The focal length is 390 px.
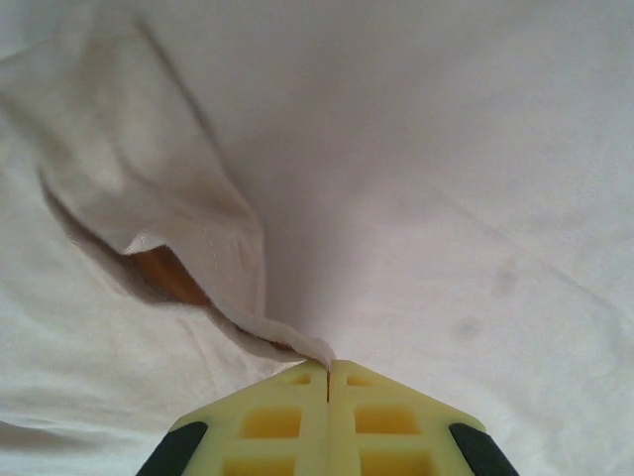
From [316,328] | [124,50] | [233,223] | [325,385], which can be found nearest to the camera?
[325,385]

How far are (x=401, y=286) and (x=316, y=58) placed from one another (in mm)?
80

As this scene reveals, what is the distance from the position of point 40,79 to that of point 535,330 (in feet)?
0.60

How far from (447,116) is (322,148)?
0.04 metres

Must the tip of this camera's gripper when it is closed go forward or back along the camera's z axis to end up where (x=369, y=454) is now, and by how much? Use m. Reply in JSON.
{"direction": "back", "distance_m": 0.035}

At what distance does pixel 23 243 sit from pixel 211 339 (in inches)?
2.61

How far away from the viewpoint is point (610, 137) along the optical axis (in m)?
0.12

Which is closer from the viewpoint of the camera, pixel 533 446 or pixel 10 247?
pixel 10 247

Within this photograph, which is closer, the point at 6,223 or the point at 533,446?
the point at 6,223

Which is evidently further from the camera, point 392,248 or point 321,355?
point 392,248

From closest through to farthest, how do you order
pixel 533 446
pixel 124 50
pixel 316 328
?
pixel 124 50 → pixel 316 328 → pixel 533 446

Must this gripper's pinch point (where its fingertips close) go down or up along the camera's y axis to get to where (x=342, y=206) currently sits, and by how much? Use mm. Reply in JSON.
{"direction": "up", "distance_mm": 45}

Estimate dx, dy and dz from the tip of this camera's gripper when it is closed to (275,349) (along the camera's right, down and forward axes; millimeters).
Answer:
(-14, -5, 13)

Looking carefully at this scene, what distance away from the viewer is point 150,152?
0.11 metres

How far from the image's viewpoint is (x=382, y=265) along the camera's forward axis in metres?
0.14

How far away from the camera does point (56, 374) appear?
139mm

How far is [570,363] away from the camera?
0.542ft

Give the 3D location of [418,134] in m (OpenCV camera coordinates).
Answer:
(0.028, -0.031, 0.114)

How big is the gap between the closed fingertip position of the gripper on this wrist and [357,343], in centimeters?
6.0

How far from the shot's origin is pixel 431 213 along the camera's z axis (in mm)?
126

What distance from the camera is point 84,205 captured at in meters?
0.11

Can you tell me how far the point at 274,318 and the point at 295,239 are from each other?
3.4 centimetres

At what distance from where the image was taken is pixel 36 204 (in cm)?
11.2

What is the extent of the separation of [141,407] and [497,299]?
144 millimetres

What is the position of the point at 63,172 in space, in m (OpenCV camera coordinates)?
(-0.072, -0.019, 0.108)

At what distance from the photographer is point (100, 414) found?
150 millimetres

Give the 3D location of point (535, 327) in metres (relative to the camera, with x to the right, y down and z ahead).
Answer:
(0.085, 0.036, 0.154)
